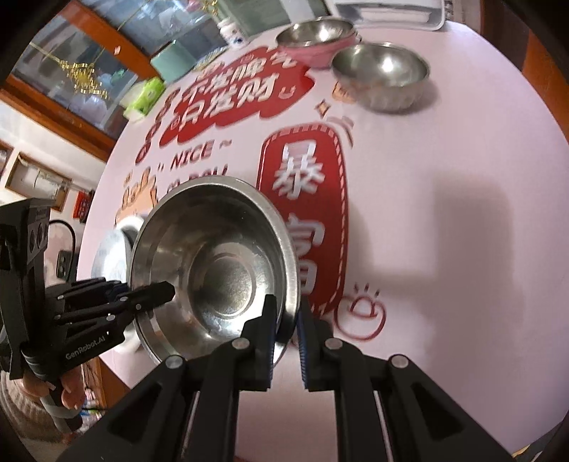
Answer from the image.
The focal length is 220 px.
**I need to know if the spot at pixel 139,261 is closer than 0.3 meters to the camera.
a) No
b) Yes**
b)

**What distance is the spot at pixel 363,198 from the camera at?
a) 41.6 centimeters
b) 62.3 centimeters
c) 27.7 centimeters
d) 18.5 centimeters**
d)

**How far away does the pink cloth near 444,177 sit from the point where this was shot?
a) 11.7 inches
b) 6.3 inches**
b)

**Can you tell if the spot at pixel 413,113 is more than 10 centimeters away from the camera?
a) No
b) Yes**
b)

